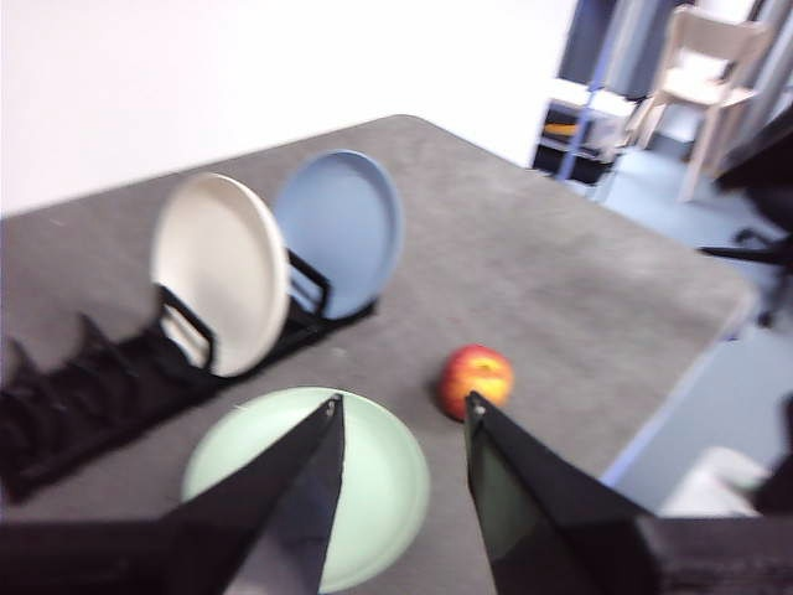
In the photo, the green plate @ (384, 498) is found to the left of the gripper.
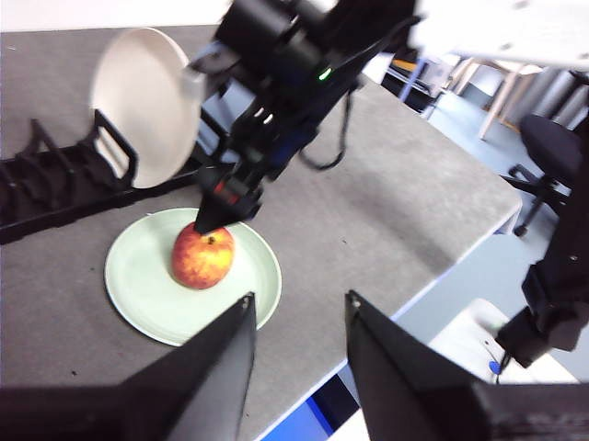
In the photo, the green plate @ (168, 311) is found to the left of the gripper.
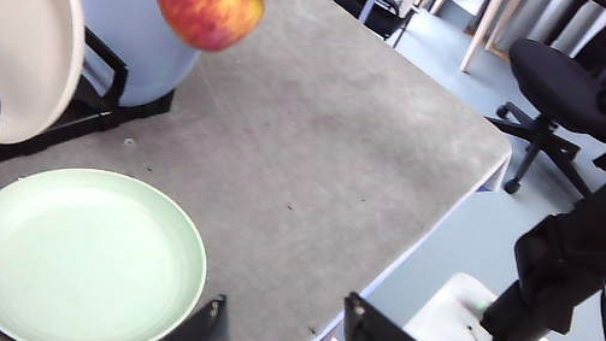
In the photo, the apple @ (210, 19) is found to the left of the gripper.
